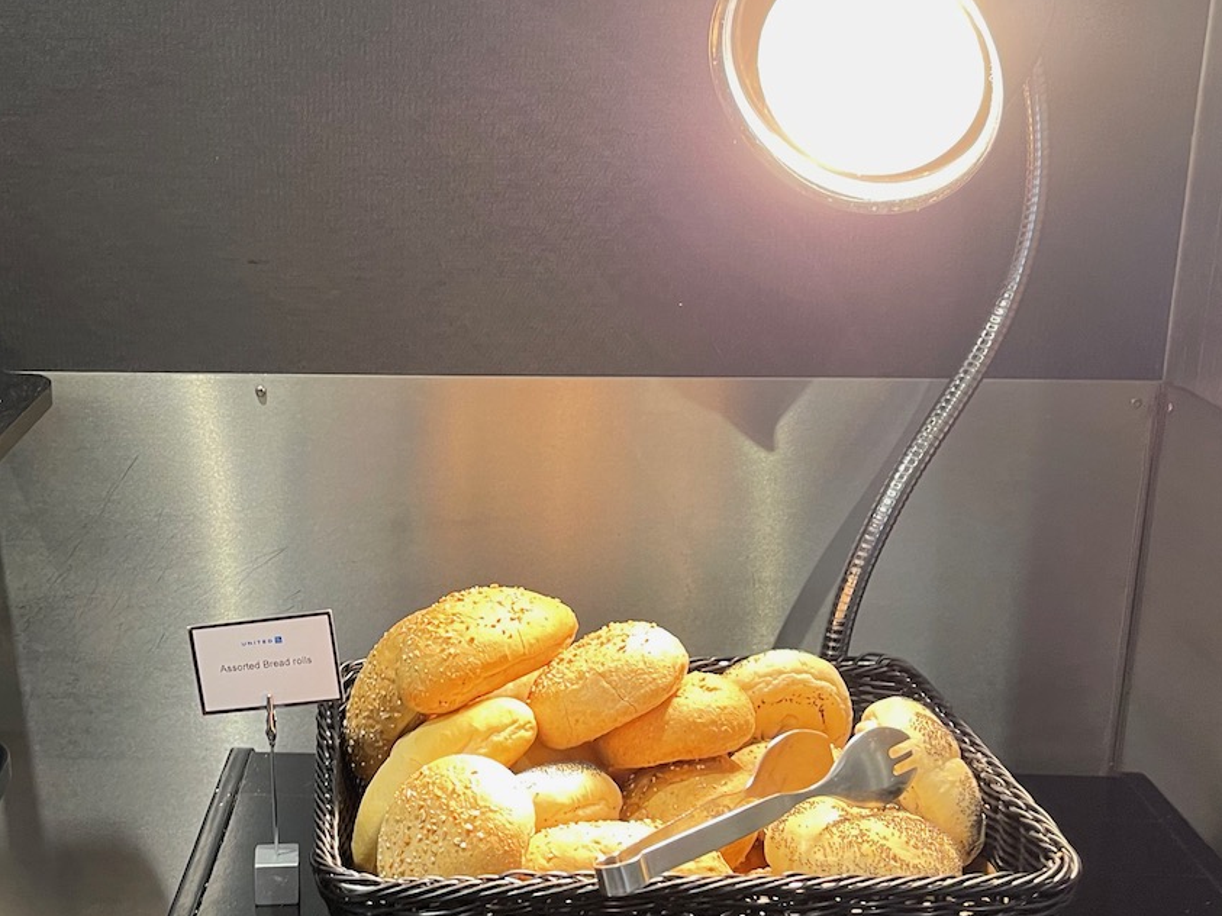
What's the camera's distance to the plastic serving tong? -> 1.1 m
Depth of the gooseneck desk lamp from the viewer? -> 1.3 m
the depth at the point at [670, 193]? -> 1.4 m
